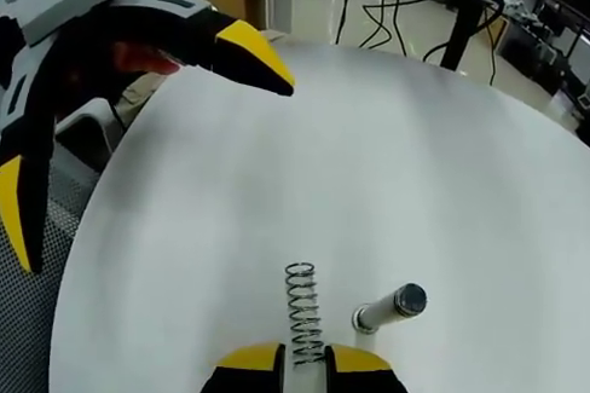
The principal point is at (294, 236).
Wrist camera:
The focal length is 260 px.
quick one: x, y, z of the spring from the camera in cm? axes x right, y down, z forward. (0.0, 3.5, 13.8)
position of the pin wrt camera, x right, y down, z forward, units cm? (3.4, 2.7, 9.0)
